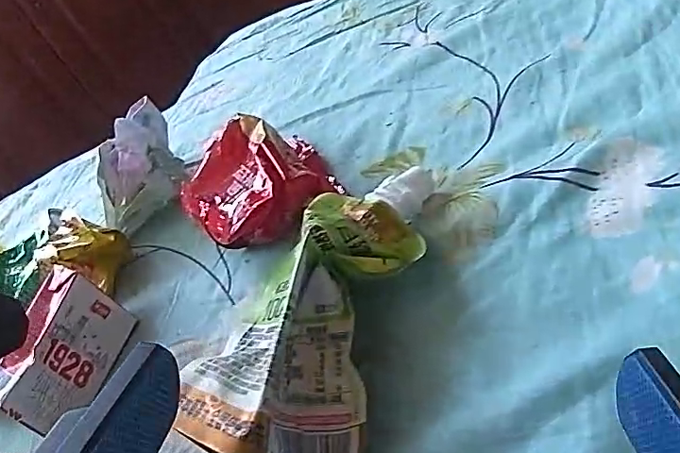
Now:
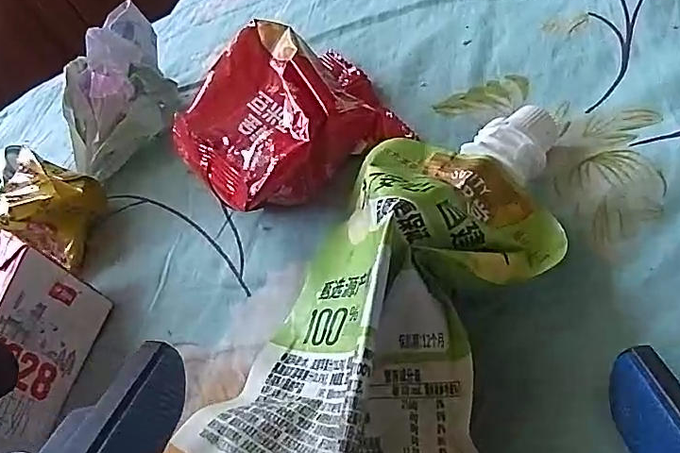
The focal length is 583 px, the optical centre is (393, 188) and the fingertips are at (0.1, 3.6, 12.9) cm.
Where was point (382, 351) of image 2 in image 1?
[304, 316]
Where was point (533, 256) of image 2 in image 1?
[404, 261]
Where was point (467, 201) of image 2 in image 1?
[362, 227]
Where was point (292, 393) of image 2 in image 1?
[252, 347]
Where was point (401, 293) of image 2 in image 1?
[315, 281]
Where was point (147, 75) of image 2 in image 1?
[161, 154]
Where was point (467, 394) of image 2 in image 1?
[350, 339]
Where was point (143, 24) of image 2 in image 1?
[156, 114]
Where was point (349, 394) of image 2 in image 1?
[279, 337]
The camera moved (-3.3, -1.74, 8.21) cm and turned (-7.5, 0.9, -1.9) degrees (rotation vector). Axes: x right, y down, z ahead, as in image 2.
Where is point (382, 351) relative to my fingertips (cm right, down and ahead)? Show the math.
In image 1: (304, 316)
Lens distortion: small
With the camera's turn undone = (304, 316) rotated by (7.5, -0.9, 1.9) degrees = (294, 235)
Parallax in y = 235 − 351 = -116 px
Pixels from centre = 235 − 188 = 47 px
Depth = (focal length × move down − pixels from centre × move ahead) ÷ parallax = (583 × (-1.74) − 47 × 8.21) ÷ (-116) = (-1014.42 − 385.87) ÷ (-116) = -1400.29 ÷ (-116) = 12.1 cm
Right of the camera = (x − centre x) × depth ÷ focal length = (382 − 393) × 12.1 ÷ 583 = -0.2 cm
Down from the camera = (y − centre y) × depth ÷ focal length = (351 − 188) × 12.1 ÷ 583 = 3.4 cm
Offset = (right, down, depth) − fingertips = (-0.2, 3.4, 12.1) − (0.1, 3.6, 12.9) = (-0.3, -0.2, -0.8) cm
Between the fingers? yes
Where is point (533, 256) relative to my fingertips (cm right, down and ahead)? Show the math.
In image 1: (404, 261)
Lens distortion: small
With the camera's turn undone = (404, 261) rotated by (7.5, -0.9, 1.9) degrees = (394, 184)
Parallax in x = 394 − 533 = -139 px
Pixels from centre = 394 − 393 = 1 px
Depth = (focal length × move right − pixels from centre × move ahead) ÷ parallax = (583 × (-3.3) − 1 × 8.21) ÷ (-139) = (-1923.9 − 8.21) ÷ (-139) = -1932.11 ÷ (-139) = 13.9 cm
Right of the camera = (x − centre x) × depth ÷ focal length = (533 − 393) × 13.9 ÷ 583 = 3.3 cm
Down from the camera = (y − centre y) × depth ÷ focal length = (256 − 188) × 13.9 ÷ 583 = 1.6 cm
Offset = (right, down, depth) − fingertips = (3.3, 1.6, 13.9) − (0.1, 3.6, 12.9) = (3.2, -2.0, 1.0) cm
Between the fingers? maybe
